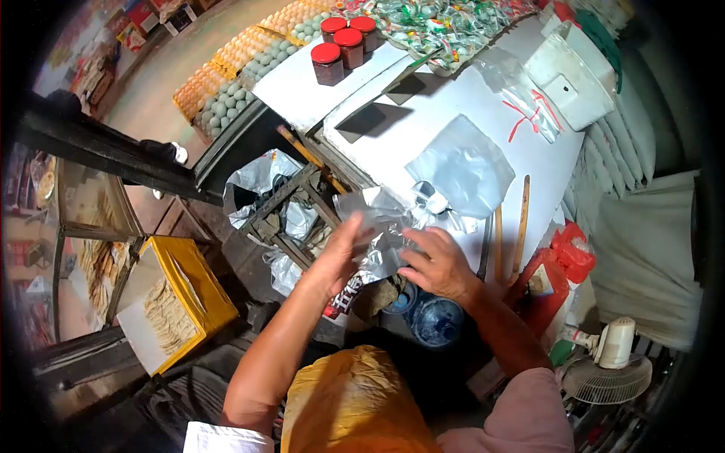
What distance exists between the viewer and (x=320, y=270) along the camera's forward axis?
335 mm

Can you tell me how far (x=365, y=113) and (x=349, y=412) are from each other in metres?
0.630

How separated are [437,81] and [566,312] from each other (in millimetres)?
769

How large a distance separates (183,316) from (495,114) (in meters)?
1.379

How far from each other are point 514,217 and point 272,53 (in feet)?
3.347

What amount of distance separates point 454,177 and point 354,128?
24.3 centimetres

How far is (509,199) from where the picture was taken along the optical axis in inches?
17.95

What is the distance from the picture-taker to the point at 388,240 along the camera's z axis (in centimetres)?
44.3

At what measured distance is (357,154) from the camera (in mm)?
477

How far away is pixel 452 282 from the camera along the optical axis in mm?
362

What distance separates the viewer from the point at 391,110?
1.588 ft

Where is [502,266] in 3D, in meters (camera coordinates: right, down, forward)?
(0.327, 0.083, 0.442)

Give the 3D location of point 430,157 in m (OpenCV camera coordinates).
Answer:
(0.158, -0.155, 0.461)

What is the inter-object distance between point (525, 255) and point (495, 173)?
217 mm

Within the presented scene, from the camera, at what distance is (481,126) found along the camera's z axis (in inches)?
18.79

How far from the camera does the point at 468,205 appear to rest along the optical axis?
0.446 m

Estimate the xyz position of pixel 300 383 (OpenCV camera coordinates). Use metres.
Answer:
(-0.176, 0.483, 0.598)

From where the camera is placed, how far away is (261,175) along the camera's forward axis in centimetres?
68.0
